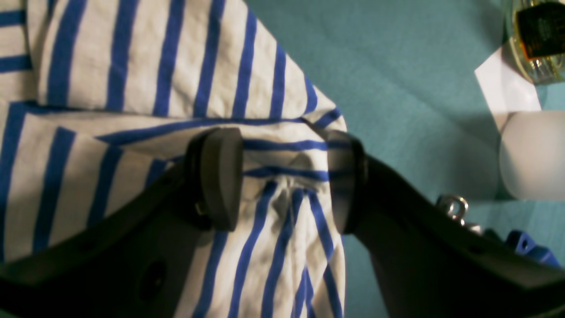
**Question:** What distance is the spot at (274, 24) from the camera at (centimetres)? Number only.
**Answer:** 11.9

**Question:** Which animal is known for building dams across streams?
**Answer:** The beaver

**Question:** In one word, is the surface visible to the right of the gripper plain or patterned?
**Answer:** Plain

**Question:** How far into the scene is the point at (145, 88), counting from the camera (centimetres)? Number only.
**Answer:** 9.6

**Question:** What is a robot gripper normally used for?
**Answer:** Grasping and holding objects

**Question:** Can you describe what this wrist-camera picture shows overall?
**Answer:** Two dark gripper fingers are over a crumpled piece of white cloth with blue stripes, which fills much of the left and middle. On the right, against a plain blue-green surface, are a white rounded object, part of a clear glass-like container, and some small metallic and blue items.

